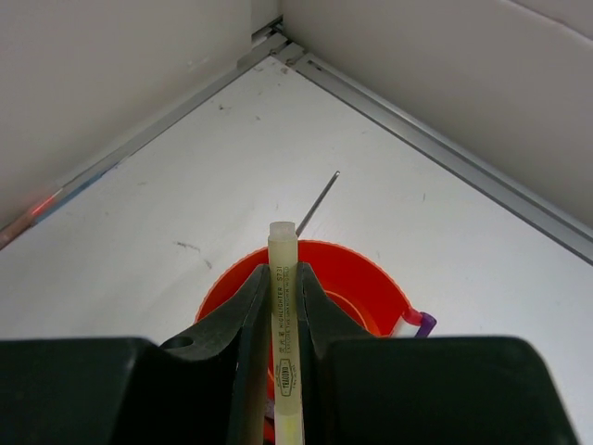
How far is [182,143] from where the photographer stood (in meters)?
0.408

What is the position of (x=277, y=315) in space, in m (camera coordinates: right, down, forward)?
(-0.008, 0.034, 0.140)

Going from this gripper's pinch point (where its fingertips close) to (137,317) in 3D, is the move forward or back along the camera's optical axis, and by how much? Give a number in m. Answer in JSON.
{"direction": "forward", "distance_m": 0.168}

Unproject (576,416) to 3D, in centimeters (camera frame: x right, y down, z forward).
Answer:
(24.1, 16.6, 31.4)

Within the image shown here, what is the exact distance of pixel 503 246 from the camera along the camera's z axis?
38.5 centimetres

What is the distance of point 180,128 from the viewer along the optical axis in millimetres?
418

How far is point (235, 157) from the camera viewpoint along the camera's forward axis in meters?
0.406

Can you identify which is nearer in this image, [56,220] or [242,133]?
[56,220]

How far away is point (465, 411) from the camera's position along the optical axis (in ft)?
0.097

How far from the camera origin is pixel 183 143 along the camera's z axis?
1.340 ft

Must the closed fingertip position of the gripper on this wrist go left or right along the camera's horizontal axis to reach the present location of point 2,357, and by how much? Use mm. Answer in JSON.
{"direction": "left", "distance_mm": 22}

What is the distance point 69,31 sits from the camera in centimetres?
29.6

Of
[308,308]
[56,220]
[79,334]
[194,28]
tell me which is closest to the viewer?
[308,308]

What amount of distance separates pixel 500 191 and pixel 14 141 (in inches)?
19.78

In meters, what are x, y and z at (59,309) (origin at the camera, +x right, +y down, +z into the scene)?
(-0.207, 0.073, 0.315)

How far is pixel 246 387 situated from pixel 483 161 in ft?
1.538

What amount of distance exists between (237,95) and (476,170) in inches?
12.11

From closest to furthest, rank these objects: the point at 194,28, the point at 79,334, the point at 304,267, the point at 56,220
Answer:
the point at 304,267 → the point at 79,334 → the point at 56,220 → the point at 194,28

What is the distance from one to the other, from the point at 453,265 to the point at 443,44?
0.243 m

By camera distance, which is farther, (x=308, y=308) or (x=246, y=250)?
(x=246, y=250)

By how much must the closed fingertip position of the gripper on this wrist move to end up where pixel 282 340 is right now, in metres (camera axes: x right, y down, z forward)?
(-0.001, 0.026, -0.007)

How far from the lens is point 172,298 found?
0.328 metres

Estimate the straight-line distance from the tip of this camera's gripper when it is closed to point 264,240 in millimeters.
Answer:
215

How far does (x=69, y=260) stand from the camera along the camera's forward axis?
1.098ft

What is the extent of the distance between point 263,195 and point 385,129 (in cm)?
19.3

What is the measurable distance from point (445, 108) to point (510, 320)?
0.258m
